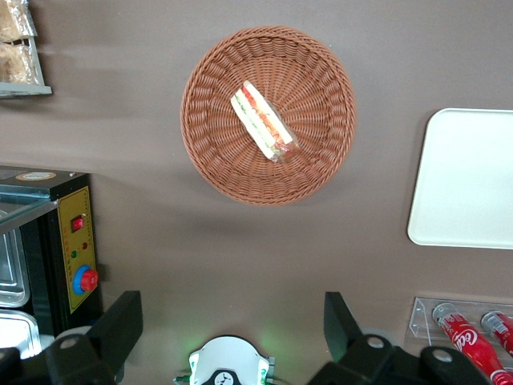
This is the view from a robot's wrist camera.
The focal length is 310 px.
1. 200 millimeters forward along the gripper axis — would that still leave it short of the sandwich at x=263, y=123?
Yes
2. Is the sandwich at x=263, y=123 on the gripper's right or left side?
Right, as far as I can tell.
